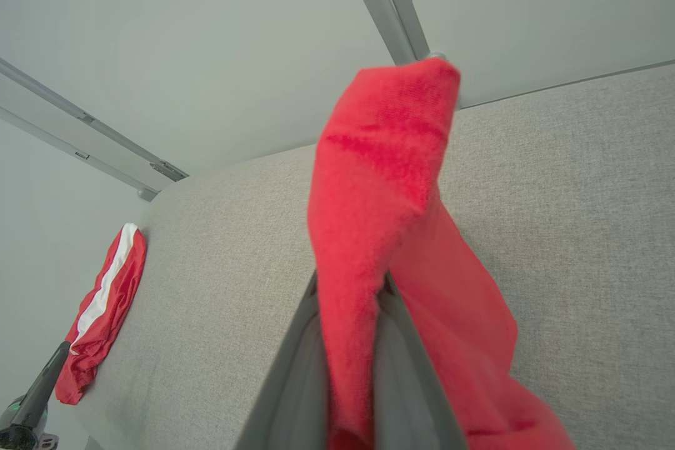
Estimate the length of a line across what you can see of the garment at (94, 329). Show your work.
Actual size ≈ 32.1 cm
Edges: (61, 402), (139, 231)
Size in pixels = √((139 - 61)² + (402 - 231)²) = 188 px
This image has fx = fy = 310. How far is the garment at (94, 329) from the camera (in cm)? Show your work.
Distance = focal length × actual size / size in pixels = 310 × 32.1 / 188 = 52.9 cm
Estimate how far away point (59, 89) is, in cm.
84.5
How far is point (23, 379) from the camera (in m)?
0.771
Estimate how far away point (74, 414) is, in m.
0.524
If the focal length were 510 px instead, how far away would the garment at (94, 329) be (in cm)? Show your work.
Distance = focal length × actual size / size in pixels = 510 × 32.1 / 188 = 87.1 cm
